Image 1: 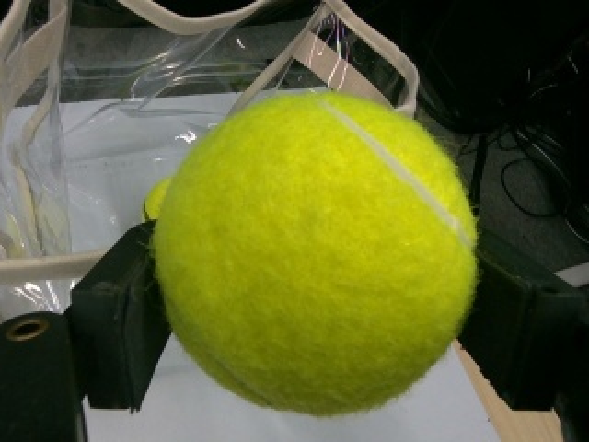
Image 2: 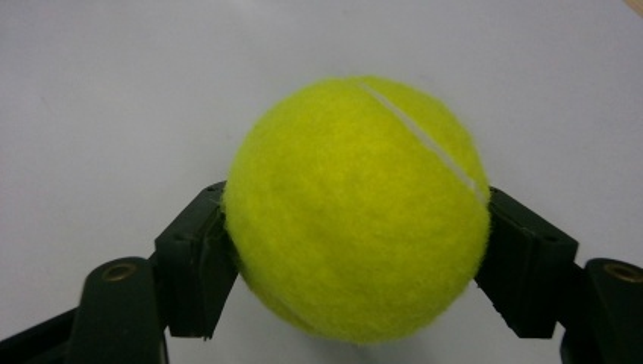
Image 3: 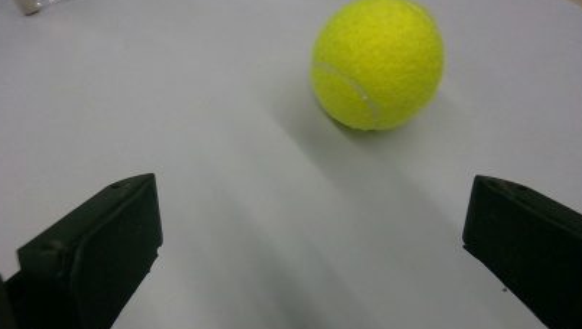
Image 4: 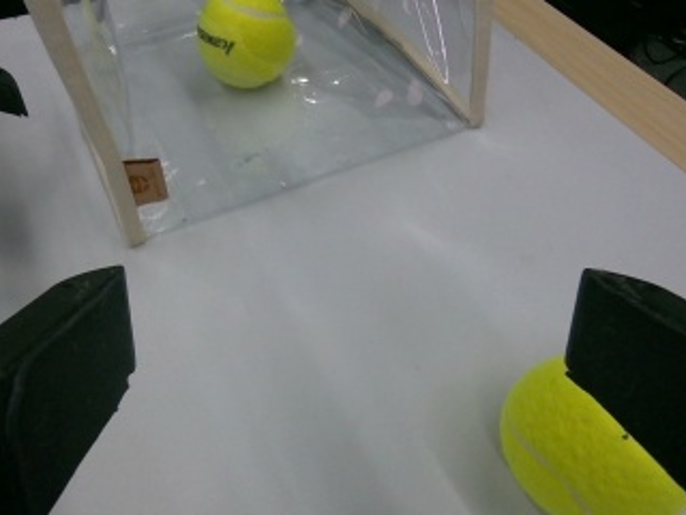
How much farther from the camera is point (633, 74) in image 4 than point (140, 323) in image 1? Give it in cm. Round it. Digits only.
35

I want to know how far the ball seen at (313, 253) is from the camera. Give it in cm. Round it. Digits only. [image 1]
6

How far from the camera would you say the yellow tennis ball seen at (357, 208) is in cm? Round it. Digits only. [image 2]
6

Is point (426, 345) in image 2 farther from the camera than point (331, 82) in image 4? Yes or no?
no

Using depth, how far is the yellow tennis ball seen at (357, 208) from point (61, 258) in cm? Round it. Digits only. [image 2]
14

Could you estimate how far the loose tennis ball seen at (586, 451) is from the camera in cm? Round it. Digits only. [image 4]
16

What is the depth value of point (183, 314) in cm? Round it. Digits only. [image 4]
24

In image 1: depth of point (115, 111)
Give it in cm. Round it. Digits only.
37

